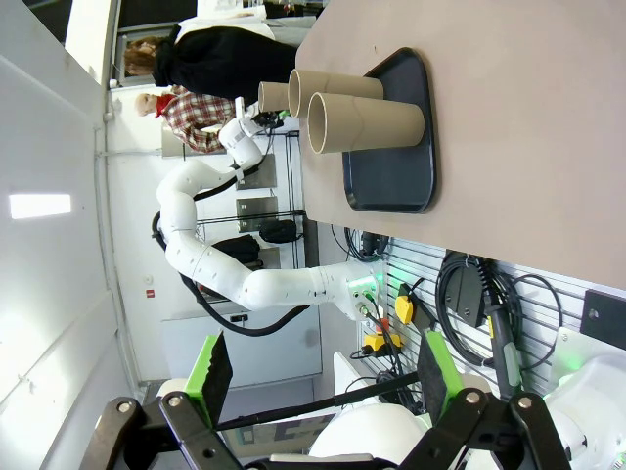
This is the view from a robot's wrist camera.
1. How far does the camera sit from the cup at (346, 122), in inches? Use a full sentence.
In camera coordinates, the cup at (346, 122) has a depth of 17.4 in.
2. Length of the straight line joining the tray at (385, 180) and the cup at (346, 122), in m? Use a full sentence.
The actual distance between the tray at (385, 180) and the cup at (346, 122) is close to 0.212 m.
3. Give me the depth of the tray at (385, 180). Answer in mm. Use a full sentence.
The tray at (385, 180) lies at roughly 630 mm from the camera.
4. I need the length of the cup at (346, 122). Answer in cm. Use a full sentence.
From one end to the other, the cup at (346, 122) is roughly 17.2 cm.
